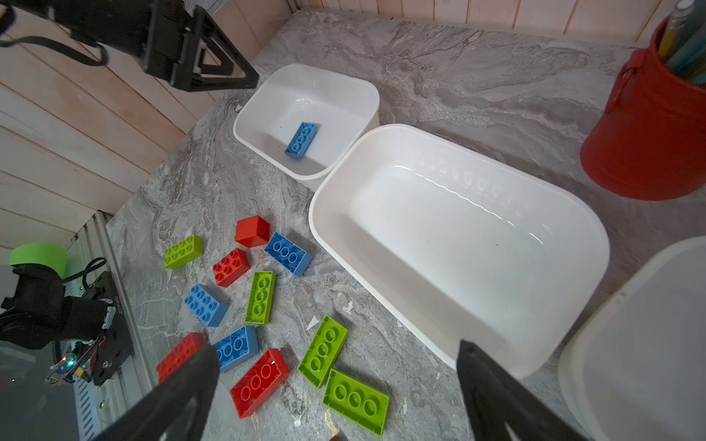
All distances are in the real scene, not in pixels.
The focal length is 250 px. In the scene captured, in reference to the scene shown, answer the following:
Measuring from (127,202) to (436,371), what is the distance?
720 millimetres

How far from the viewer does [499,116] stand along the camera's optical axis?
323mm

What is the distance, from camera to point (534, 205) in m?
0.237

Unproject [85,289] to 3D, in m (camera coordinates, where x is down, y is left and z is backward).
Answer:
(0.137, 0.516, -0.499)

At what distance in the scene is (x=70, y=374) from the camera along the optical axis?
410mm

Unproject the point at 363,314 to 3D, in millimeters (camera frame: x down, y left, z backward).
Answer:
(106, -27, -289)

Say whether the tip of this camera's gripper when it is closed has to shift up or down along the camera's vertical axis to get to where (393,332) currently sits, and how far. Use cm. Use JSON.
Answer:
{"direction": "down", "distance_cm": 6.6}

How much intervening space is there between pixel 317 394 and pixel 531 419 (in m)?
0.260

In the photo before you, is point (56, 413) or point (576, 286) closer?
point (576, 286)

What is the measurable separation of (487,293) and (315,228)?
0.190 meters

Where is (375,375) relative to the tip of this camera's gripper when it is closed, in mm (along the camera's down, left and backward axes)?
(104, -37, -164)

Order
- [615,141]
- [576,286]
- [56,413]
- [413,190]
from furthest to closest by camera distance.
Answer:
[56,413] > [413,190] > [615,141] > [576,286]

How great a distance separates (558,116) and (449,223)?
7.05 inches

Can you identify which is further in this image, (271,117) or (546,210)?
(271,117)

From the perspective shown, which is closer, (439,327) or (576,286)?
(576,286)

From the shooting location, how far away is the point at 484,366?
0.265 ft

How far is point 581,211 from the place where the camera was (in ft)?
0.640

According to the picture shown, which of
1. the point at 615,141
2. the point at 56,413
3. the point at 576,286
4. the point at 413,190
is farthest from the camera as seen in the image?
the point at 56,413

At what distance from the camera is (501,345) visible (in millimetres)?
227

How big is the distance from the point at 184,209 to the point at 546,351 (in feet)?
1.877

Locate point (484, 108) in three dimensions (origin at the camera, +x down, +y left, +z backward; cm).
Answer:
(-13.9, -19.8, -33.6)

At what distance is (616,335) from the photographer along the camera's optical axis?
20.3 cm

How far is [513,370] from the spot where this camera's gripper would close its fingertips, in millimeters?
149

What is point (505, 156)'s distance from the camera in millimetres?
299

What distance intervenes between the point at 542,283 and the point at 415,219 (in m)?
0.134

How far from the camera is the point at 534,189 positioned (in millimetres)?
226

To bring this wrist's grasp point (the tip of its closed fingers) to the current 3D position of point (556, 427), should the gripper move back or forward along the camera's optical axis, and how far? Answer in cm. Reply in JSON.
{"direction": "back", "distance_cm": 3.7}
